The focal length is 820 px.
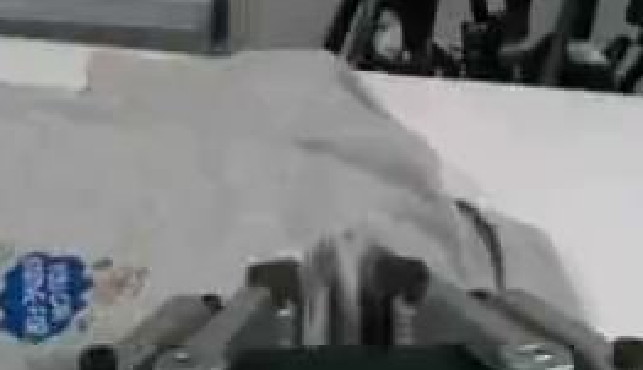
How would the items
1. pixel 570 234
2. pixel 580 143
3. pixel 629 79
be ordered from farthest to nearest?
pixel 629 79, pixel 580 143, pixel 570 234

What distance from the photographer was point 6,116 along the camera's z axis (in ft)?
1.462

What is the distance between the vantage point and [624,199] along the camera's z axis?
0.454 metres

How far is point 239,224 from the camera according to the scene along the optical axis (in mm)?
369

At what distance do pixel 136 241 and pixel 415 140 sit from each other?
162 mm

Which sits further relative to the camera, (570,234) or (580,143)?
(580,143)

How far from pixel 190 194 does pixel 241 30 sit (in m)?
1.137

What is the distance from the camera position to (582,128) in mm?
537

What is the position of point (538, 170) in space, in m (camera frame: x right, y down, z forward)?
(0.126, -0.009, 0.475)

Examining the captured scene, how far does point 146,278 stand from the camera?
32.6 cm

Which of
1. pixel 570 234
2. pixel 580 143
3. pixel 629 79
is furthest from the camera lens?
pixel 629 79

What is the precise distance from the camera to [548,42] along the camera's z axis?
1.132 metres

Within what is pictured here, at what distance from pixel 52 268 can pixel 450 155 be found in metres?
0.244

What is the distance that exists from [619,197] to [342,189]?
0.165 m

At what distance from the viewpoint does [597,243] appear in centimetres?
41.1

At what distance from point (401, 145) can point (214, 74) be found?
0.534 ft

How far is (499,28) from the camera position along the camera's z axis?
3.565 feet

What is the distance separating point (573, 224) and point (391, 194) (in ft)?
0.326

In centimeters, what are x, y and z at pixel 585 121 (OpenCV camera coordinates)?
(17.8, -4.3, 54.6)

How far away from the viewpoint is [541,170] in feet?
1.560

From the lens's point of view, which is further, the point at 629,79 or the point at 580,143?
the point at 629,79

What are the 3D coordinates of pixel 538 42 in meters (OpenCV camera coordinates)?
(0.310, -0.203, 1.146)
